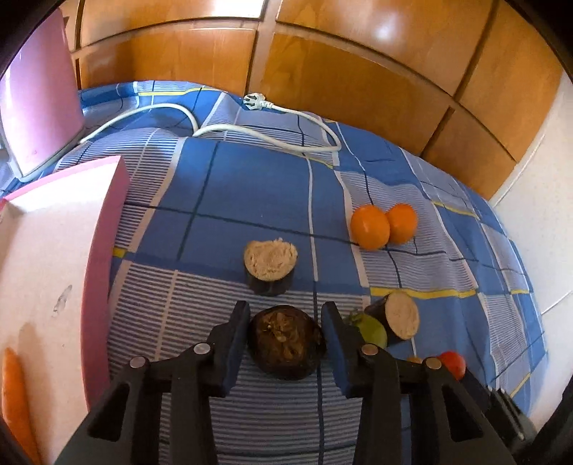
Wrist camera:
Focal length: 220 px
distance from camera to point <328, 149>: 23.9 cm.
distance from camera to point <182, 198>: 16.5 cm.
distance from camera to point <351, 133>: 31.9 cm.
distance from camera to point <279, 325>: 10.3 cm.
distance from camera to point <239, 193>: 18.0 cm.
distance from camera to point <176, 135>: 18.6 cm.
